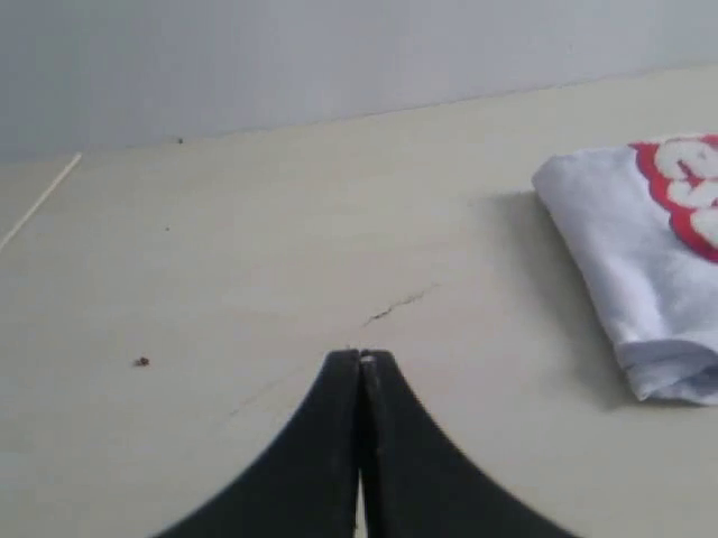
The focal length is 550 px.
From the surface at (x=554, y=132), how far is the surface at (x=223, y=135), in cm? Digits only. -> 38.3
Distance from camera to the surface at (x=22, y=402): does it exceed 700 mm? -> No.
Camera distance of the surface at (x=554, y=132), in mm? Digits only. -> 571
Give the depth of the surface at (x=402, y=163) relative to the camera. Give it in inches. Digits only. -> 22.1
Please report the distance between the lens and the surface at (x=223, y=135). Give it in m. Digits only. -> 0.680
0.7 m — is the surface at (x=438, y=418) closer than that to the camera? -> Yes.
